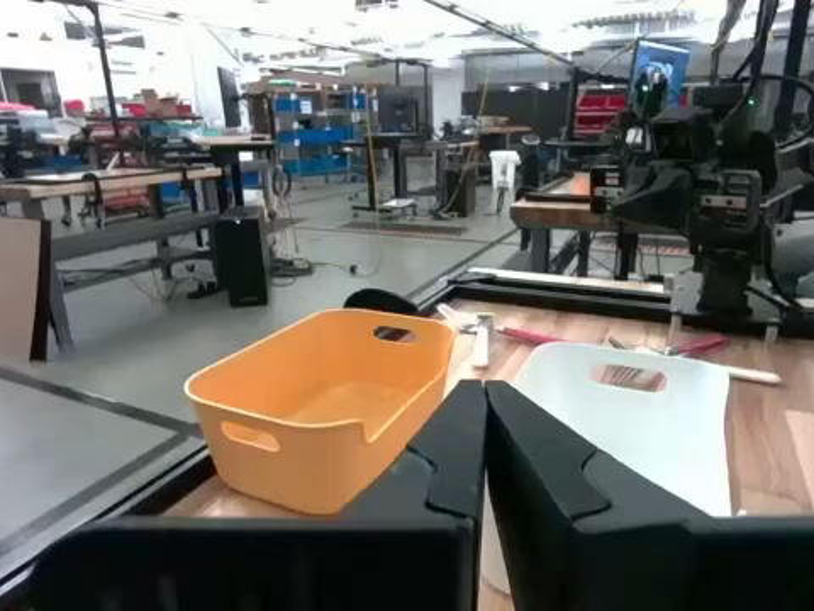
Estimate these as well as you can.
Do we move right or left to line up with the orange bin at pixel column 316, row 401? left
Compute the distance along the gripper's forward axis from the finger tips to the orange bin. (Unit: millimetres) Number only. 354
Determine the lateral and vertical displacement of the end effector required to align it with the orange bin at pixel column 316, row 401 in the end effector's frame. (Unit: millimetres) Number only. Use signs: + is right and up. -124, -198
